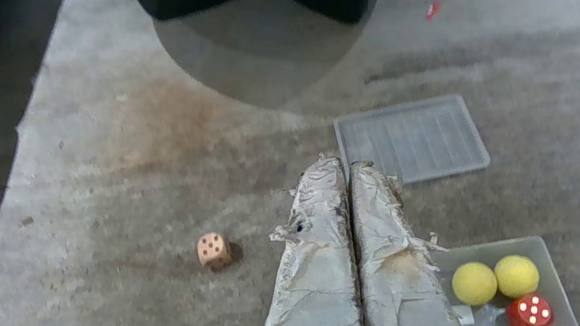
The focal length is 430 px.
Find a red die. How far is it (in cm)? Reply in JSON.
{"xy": [529, 310], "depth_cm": 63.2}
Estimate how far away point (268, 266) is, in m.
0.771
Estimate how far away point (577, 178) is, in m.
0.788
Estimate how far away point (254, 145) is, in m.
0.905
